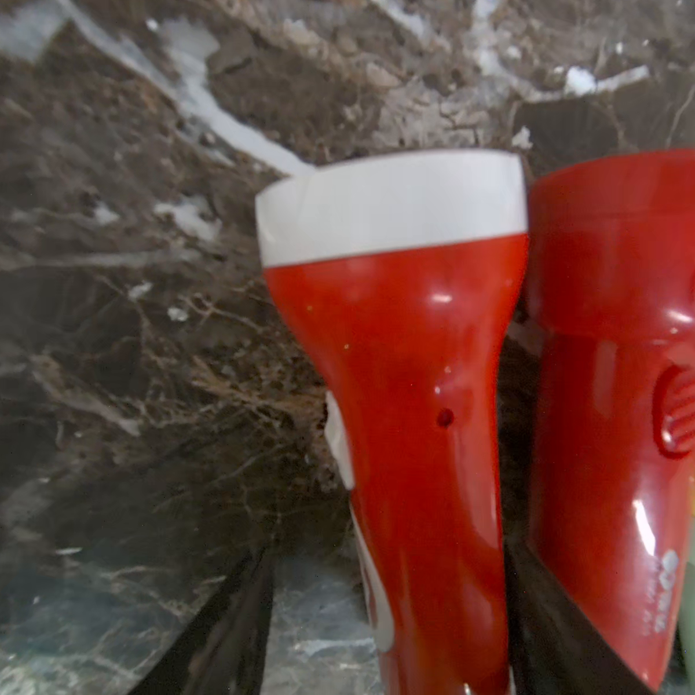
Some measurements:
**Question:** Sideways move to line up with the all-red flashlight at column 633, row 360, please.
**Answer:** 0.05 m right

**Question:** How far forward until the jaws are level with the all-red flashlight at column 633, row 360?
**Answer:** 0.01 m

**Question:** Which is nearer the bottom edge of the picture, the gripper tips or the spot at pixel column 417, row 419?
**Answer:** the gripper tips

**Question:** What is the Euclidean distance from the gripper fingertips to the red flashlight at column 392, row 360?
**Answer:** 0.06 m

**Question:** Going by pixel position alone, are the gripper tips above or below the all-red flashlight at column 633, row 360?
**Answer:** below

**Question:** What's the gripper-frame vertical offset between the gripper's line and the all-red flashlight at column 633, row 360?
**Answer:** 0.05 m up

